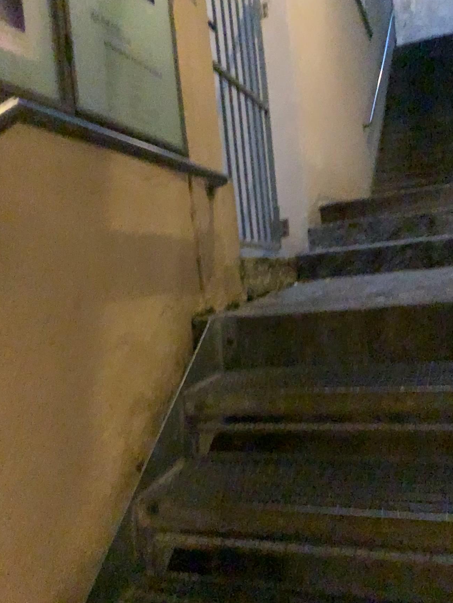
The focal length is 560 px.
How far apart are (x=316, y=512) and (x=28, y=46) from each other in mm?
1162

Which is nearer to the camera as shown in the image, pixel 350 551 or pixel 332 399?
pixel 350 551

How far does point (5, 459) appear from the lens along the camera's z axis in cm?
101

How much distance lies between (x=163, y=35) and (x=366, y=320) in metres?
1.12

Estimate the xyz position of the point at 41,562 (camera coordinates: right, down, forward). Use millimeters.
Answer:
(-350, 495, 1061)

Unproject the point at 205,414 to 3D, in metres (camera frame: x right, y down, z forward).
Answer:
(-0.06, 0.30, 1.50)

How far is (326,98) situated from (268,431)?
369 centimetres

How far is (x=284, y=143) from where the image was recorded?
3589 millimetres

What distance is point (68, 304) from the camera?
4.07ft

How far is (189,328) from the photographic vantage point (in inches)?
73.9

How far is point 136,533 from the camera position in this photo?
1230 mm

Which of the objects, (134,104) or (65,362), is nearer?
(65,362)

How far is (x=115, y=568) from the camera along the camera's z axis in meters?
1.13

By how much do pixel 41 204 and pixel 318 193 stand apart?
296 centimetres

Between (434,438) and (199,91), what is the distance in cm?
144

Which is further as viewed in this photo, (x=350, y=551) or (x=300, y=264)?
(x=300, y=264)

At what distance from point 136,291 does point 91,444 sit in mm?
446

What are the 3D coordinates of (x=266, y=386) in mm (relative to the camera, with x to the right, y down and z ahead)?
(106, 228, 1514)

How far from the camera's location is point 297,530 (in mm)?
1110

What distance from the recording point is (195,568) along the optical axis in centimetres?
150

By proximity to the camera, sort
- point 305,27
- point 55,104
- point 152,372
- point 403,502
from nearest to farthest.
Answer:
point 403,502 < point 55,104 < point 152,372 < point 305,27

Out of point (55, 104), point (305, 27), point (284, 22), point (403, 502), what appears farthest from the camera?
point (305, 27)

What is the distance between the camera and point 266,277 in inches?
105
